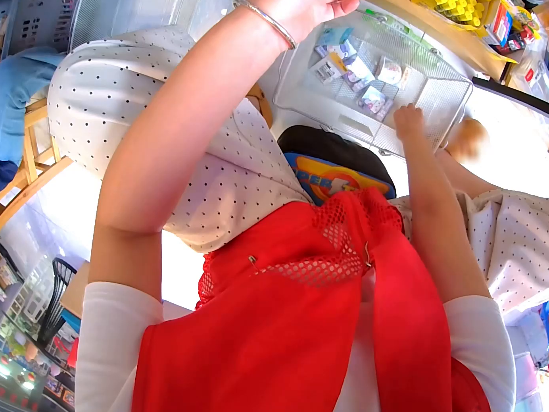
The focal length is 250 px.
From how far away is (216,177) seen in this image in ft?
0.944

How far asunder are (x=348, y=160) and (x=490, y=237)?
279 mm

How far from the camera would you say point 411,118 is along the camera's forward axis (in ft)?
1.471

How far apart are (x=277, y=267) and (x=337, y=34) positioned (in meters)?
0.485

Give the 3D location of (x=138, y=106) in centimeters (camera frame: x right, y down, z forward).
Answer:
(-13.5, -9.6, 19.7)

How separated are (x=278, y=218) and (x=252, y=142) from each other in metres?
0.115

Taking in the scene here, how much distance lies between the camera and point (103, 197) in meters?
0.197

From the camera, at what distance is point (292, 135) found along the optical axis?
48.0 cm

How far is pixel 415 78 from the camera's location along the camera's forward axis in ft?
1.571

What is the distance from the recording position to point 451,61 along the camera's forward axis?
1.430ft

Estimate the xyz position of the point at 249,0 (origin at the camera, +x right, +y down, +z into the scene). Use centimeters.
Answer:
(-2.1, -14.4, 12.6)

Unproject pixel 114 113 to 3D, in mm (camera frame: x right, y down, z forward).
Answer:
(-155, -88, 185)

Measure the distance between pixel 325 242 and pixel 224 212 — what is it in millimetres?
129

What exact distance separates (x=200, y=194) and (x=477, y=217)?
37.5 centimetres

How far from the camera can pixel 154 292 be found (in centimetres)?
20.8

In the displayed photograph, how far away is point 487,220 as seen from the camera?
25.3cm

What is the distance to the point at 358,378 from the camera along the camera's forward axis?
144 mm
